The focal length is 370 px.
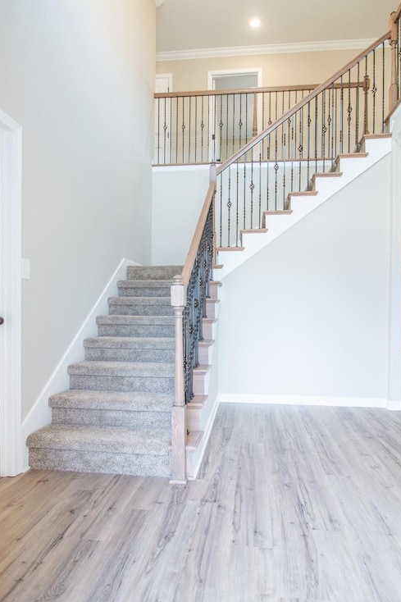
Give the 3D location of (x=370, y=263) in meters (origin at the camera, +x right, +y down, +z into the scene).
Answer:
(1.80, -0.39, 3.87)

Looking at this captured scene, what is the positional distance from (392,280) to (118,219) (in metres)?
2.99

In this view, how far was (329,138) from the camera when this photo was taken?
5.16m

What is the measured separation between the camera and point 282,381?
13.0 ft

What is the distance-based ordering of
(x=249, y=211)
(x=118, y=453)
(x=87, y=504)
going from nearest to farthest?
(x=87, y=504)
(x=118, y=453)
(x=249, y=211)

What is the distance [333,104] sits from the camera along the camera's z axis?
6105 mm

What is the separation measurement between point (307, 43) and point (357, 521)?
7.32m

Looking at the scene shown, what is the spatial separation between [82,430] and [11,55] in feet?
7.84

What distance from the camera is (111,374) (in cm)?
287

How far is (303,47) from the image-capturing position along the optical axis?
650 cm

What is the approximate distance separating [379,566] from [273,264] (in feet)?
9.65

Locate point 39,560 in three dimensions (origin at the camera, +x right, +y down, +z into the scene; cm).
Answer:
(-68, 110, 153)

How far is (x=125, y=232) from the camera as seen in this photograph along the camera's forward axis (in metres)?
4.29

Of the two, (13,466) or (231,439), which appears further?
(231,439)

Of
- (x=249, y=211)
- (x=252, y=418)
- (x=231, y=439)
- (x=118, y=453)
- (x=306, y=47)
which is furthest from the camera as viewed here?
(x=306, y=47)

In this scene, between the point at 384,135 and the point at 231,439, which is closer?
the point at 231,439

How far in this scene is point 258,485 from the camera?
2170 millimetres

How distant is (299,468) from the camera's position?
239 centimetres

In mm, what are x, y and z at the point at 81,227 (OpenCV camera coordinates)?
(-1027, -630, 3229)

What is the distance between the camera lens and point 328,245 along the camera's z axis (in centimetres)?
394

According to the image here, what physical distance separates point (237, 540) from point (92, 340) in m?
2.05

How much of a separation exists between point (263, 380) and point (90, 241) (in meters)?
2.29

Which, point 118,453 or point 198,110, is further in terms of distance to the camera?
point 198,110
